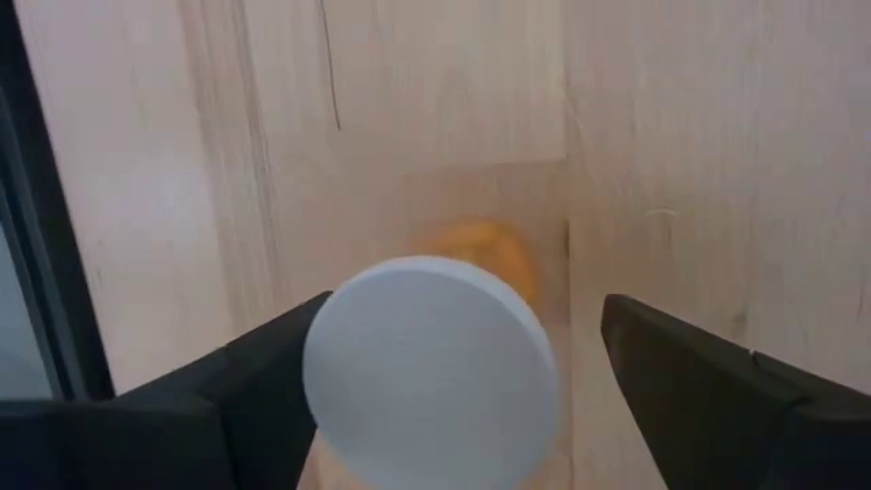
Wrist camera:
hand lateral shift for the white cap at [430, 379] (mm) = left 11
